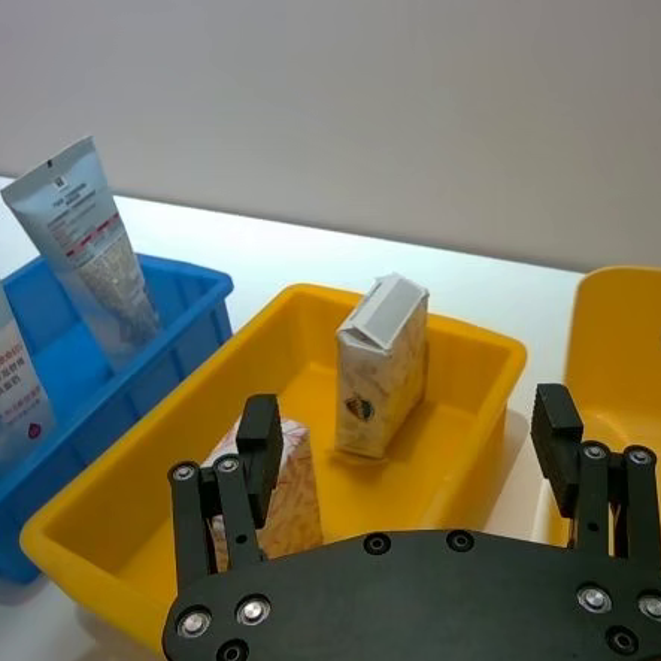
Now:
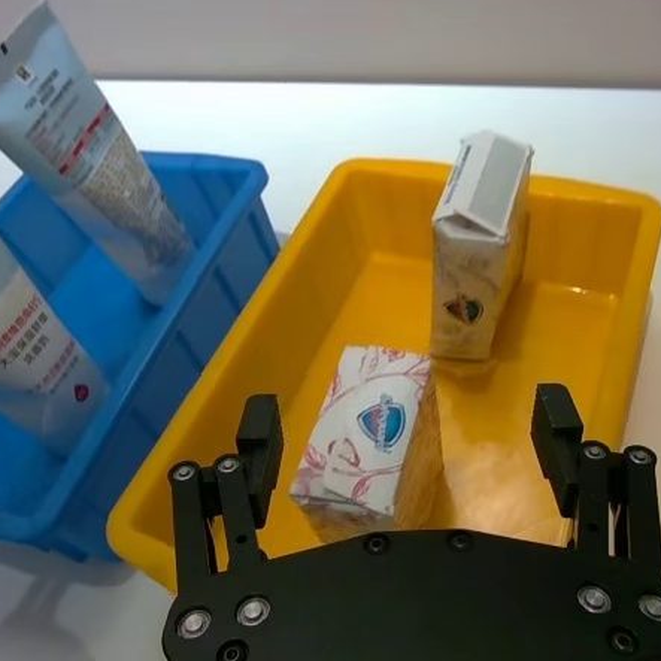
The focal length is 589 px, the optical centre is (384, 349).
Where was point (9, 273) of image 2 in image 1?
[4, 322]
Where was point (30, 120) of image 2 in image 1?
[54, 214]
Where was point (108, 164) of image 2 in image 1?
[106, 256]
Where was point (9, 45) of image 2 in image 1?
[54, 162]
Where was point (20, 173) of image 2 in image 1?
[36, 254]
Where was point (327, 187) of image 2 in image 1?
[277, 301]
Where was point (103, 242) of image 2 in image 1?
[87, 316]
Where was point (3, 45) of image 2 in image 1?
[50, 161]
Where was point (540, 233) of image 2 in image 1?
[439, 361]
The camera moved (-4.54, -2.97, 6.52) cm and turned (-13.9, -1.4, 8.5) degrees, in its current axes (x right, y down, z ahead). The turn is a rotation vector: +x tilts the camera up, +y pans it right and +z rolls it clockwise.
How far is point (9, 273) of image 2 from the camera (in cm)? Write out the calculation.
Same point in image 1: (4, 322)
Lens distortion: small
Corrected for the turn = (4, 322) rotated by (13.9, 1.4, -8.5) degrees = (3, 234)
Disparity in y = 234 - 273 = -39 px
Pixels from centre = 234 - 349 = -115 px
Depth = (focal length · move down - pixels from centre · move ahead) / disparity = (589 · (-2.97) - (-115) · 6.52) / (-39) = (-1749.33 - (-749.8)) / (-39) = -999.53 / (-39) = 25.6 cm
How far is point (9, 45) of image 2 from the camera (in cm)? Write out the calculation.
Same point in image 1: (54, 162)
Lens distortion: small
Corrected for the turn = (54, 162) rotated by (13.9, 1.4, -8.5) degrees = (2, 51)
Disparity in x = 2 - 9 = -7 px, too small to triangulate
Estimated depth ≈ 22.1 cm
